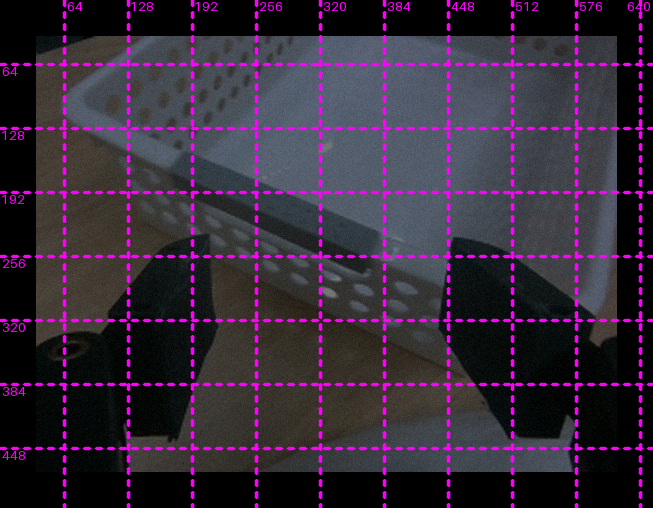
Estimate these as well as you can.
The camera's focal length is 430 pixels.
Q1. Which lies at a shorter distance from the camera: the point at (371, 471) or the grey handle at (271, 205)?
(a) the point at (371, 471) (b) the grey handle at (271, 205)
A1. b

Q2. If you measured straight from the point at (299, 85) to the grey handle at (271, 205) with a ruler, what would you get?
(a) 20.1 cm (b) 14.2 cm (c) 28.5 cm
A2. a

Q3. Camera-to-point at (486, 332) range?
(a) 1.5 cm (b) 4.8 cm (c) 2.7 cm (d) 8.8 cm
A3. d

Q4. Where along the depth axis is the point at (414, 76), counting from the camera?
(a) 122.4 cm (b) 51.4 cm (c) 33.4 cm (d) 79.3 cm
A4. c

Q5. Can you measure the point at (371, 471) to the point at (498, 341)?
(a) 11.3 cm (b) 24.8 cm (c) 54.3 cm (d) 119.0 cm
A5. a

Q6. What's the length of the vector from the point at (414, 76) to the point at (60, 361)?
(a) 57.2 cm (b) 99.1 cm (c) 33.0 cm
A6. c

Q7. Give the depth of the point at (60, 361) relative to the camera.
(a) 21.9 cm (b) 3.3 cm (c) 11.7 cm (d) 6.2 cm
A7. d

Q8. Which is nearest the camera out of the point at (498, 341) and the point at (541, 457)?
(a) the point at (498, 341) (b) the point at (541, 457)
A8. a

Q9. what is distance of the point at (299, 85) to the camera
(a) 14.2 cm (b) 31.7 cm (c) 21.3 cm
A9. b

